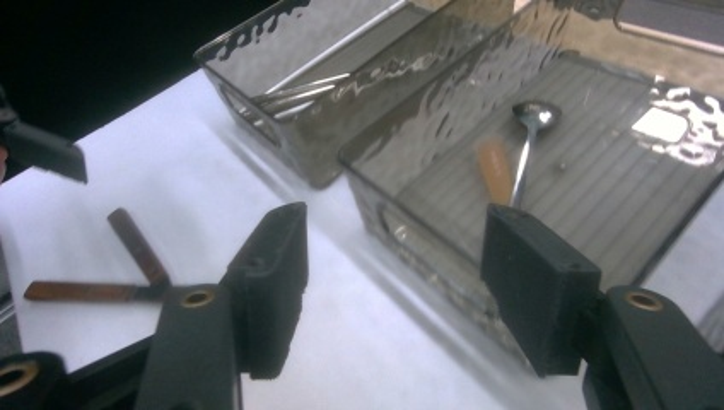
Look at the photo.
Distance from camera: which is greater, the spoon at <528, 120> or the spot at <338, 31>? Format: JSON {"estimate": "spot at <338, 31>"}
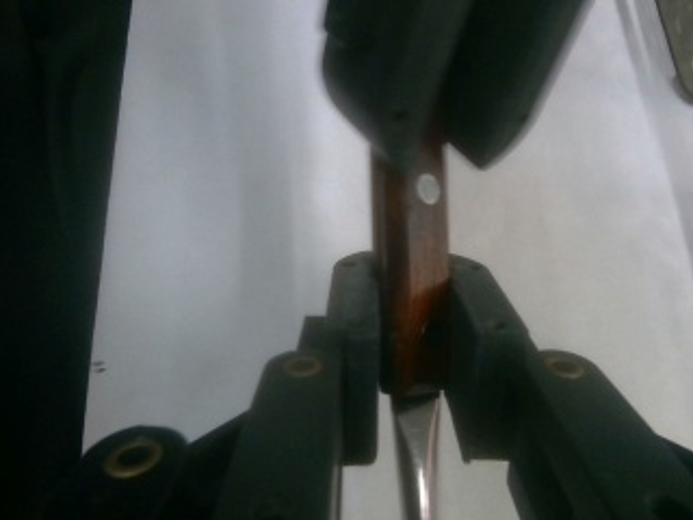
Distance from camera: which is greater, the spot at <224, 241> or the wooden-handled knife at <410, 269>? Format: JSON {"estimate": "spot at <224, 241>"}
